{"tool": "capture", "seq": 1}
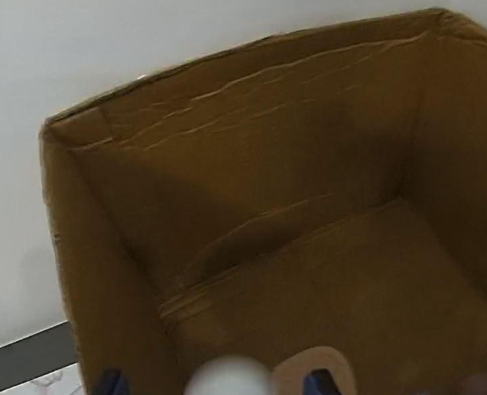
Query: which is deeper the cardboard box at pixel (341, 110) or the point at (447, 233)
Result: the point at (447, 233)
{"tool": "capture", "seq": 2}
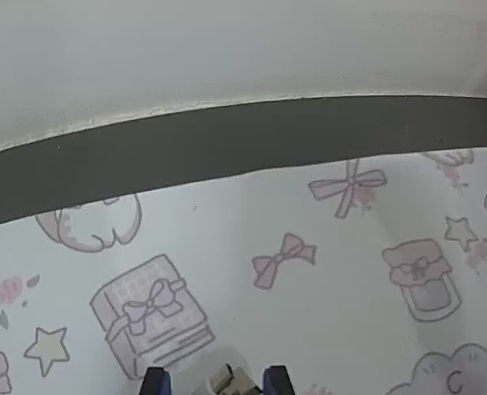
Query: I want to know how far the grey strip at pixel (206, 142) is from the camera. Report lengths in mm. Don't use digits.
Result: one hundred ninety-four millimetres
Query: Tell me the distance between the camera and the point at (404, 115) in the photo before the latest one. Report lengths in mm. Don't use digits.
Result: three hundred three millimetres
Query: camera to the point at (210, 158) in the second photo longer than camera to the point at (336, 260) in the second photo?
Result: yep
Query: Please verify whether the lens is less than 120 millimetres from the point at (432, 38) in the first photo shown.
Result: nope
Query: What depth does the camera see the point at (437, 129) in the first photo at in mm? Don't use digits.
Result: two hundred ninety-eight millimetres
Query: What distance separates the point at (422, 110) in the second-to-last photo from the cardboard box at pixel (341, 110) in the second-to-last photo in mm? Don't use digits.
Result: eighty-one millimetres
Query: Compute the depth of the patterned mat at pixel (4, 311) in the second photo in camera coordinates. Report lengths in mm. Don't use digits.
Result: one hundred thirty-eight millimetres
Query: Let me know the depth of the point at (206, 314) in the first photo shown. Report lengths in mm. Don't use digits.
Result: three hundred thirty-one millimetres
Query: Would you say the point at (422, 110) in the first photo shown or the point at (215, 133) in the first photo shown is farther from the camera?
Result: the point at (422, 110) in the first photo shown
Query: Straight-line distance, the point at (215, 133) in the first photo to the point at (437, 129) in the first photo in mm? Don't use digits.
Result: one hundred seventy-seven millimetres
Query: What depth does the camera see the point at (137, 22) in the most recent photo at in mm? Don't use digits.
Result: one hundred sixty-one millimetres
